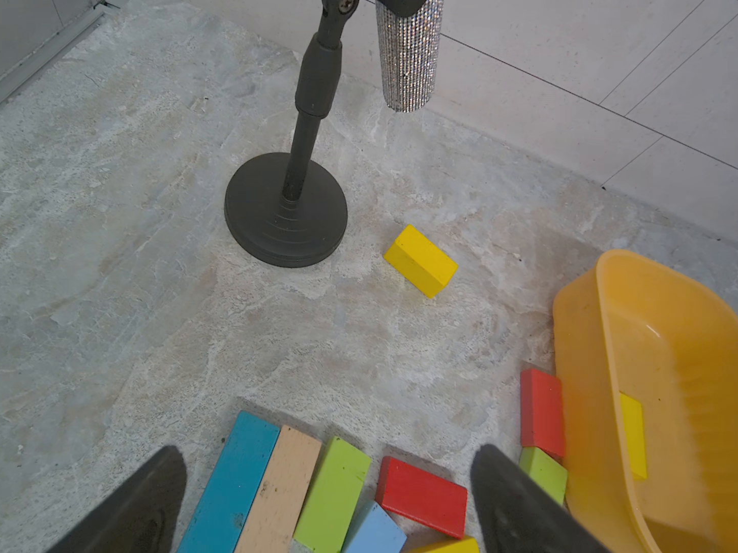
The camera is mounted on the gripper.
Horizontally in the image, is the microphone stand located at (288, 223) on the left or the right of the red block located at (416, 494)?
left

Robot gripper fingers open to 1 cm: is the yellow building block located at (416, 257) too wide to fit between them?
yes

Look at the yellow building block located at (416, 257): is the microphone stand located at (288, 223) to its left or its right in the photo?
left

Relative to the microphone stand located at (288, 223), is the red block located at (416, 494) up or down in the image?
down

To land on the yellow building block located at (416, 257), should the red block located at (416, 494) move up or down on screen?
up

